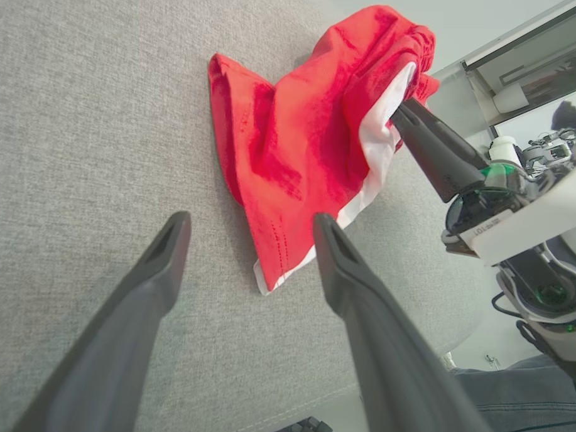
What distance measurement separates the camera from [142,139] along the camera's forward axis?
0.137m

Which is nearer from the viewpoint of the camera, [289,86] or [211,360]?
[211,360]

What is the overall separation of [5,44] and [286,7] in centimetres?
23.8

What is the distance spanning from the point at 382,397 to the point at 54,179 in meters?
0.128

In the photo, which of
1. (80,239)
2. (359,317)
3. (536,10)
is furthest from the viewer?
(536,10)

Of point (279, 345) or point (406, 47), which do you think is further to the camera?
point (406, 47)

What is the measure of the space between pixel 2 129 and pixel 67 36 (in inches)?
2.15

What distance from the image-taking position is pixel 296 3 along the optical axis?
0.291 m

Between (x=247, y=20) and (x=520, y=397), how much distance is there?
0.788 meters

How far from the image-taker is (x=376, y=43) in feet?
0.817

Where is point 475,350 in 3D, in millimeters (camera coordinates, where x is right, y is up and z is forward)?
(727, -525, 1299)

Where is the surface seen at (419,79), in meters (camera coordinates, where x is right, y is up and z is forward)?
(0.093, 0.098, 0.230)

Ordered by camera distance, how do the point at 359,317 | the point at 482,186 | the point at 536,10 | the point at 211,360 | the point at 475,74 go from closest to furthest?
the point at 359,317
the point at 211,360
the point at 482,186
the point at 536,10
the point at 475,74

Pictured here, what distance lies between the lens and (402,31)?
0.813 feet

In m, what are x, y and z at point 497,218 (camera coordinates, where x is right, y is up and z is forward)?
(0.108, -0.001, 0.173)

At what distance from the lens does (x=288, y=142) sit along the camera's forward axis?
7.30 inches

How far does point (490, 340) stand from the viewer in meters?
1.475

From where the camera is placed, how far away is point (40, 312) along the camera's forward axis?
0.098m

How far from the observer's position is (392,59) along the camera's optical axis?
8.85 inches

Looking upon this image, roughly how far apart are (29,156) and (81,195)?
2.3 centimetres

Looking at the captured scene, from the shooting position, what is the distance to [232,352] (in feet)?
0.514

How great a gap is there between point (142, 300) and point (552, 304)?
0.215 meters

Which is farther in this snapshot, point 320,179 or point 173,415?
point 320,179
